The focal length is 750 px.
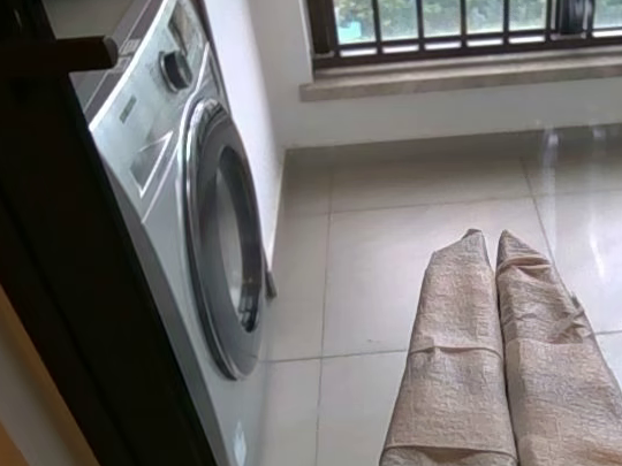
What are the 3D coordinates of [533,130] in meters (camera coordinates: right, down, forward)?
(0.638, -0.291, 2.123)

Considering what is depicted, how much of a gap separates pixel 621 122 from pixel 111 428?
177.6cm

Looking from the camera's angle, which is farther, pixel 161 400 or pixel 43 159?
pixel 161 400

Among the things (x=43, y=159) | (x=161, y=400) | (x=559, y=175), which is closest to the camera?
(x=43, y=159)

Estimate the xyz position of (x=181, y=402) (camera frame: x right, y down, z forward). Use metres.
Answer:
(-0.125, 0.170, 0.764)

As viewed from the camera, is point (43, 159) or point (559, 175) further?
point (559, 175)

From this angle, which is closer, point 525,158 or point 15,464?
point 15,464

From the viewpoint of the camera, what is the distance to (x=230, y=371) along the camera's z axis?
121.9 cm

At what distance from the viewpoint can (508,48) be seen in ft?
6.785

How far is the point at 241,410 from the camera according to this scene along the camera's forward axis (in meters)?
1.308

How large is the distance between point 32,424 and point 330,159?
5.135ft

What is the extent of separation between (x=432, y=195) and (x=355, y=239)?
0.846 feet

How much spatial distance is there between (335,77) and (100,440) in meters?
1.494

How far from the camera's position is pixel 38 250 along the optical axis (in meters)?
0.659

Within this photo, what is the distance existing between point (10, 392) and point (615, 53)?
1.813m

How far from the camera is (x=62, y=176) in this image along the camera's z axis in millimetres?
620

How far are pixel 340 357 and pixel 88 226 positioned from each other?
1064mm

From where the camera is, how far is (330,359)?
5.389ft

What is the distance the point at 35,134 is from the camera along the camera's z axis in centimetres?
60.0

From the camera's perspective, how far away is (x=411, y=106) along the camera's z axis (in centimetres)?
210.0

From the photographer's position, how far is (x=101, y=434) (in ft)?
2.557

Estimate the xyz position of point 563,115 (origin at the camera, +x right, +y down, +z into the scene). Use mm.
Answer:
(714, -330, 2086)

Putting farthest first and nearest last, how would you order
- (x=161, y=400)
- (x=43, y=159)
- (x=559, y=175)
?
(x=559, y=175)
(x=161, y=400)
(x=43, y=159)
